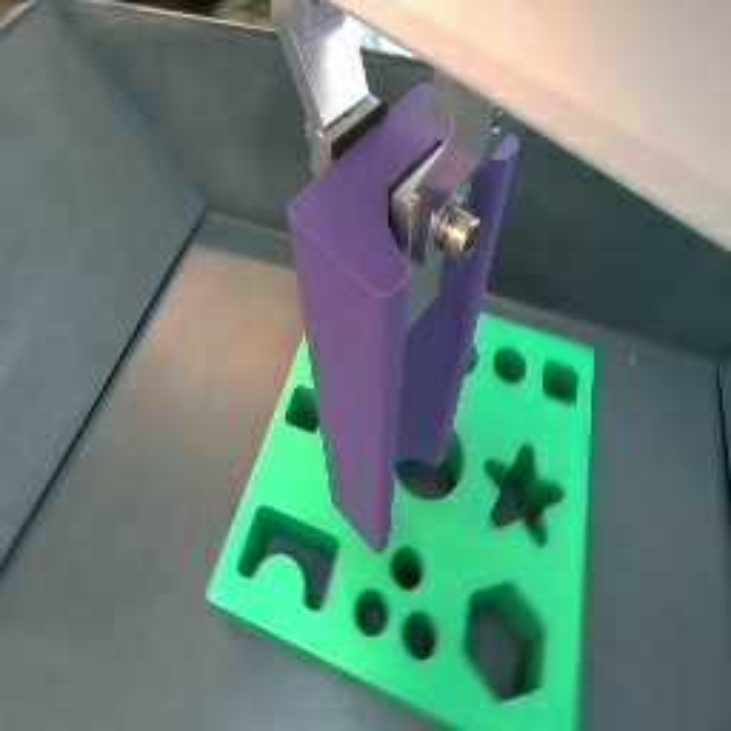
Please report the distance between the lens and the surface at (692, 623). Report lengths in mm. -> roughly 316 millimeters
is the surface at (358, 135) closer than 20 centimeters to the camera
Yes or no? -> yes
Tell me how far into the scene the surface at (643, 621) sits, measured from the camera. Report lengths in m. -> roughly 0.318 meters
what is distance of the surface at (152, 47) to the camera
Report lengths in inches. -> roughly 16.8 inches
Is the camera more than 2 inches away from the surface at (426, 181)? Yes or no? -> yes
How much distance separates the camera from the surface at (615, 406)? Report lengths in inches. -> roughly 15.4 inches
